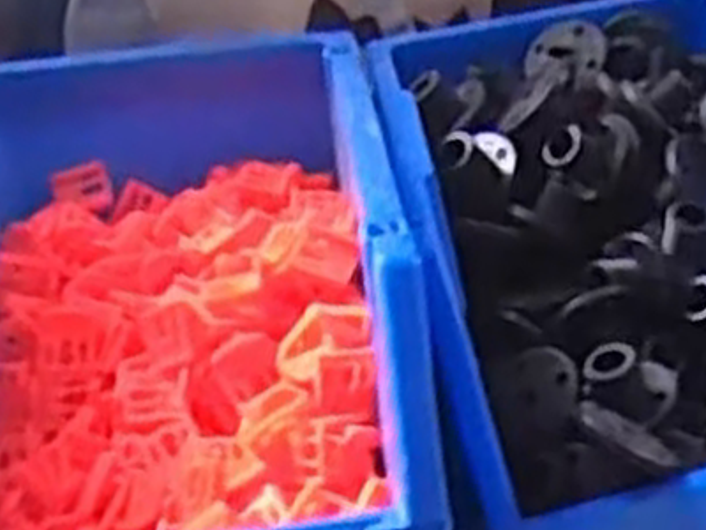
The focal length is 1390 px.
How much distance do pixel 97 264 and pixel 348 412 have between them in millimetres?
181

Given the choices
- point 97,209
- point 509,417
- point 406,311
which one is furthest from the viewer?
point 97,209

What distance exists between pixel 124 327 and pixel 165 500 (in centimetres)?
11.3

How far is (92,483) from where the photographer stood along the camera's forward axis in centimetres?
55.0

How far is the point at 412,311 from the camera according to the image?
17.72 inches

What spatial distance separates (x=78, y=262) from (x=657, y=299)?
10.51 inches

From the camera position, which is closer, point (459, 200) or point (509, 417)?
point (509, 417)

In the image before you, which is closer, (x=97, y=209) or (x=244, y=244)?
(x=244, y=244)

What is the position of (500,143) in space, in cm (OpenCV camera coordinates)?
(6.7, -5.5, 63.1)

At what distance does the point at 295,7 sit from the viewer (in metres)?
0.811

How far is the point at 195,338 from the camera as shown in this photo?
58.1 centimetres

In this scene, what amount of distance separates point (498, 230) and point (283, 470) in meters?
0.154

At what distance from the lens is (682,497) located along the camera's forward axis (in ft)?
1.553

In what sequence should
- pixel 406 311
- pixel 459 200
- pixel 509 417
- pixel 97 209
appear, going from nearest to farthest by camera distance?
pixel 406 311 < pixel 509 417 < pixel 459 200 < pixel 97 209

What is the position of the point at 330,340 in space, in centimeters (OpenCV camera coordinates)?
(-0.8, 3.0, 54.7)

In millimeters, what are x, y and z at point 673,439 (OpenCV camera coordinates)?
(121, 66, 515)

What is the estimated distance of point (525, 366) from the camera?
54.7 cm

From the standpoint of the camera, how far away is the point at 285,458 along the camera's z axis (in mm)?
525

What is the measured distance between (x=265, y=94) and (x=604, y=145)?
0.229 meters

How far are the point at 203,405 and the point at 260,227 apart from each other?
92mm

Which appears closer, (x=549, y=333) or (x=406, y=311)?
(x=406, y=311)

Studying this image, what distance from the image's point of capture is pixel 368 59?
2.231ft

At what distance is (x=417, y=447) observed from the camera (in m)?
0.442
